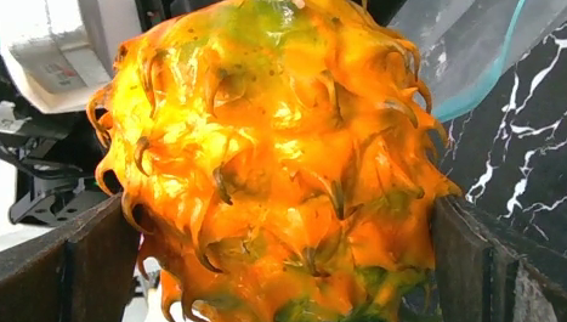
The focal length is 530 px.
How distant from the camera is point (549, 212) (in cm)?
38.4

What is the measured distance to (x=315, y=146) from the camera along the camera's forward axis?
0.411 ft

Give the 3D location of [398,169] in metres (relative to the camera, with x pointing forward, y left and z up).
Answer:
(0.127, -0.028, -0.002)

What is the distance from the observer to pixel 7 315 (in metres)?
0.083

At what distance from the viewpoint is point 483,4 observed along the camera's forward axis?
0.226 m

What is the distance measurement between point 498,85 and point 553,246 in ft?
0.446

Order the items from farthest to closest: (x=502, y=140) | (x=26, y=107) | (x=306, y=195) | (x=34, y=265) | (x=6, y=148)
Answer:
(x=502, y=140), (x=6, y=148), (x=26, y=107), (x=306, y=195), (x=34, y=265)

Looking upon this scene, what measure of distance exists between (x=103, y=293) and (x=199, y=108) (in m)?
0.047

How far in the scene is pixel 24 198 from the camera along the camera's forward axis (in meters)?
0.327

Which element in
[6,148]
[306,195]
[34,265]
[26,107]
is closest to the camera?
[34,265]

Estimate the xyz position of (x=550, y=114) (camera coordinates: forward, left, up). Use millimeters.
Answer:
(386, -203, 35)

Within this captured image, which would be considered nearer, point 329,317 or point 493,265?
point 493,265

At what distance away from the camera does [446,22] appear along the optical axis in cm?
23.6

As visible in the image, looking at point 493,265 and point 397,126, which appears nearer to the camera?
point 493,265

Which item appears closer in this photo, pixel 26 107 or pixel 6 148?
pixel 26 107

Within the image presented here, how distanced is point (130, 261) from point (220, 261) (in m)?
0.027

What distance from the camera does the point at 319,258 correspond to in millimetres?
124

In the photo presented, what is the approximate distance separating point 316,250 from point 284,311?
1.8cm

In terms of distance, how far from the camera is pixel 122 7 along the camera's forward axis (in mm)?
208

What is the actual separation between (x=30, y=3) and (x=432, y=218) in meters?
0.132

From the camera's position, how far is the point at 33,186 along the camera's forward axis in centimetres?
31.9

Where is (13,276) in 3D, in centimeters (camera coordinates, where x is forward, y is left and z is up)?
(8.8, 4.3, -1.9)

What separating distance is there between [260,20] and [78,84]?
8.3cm
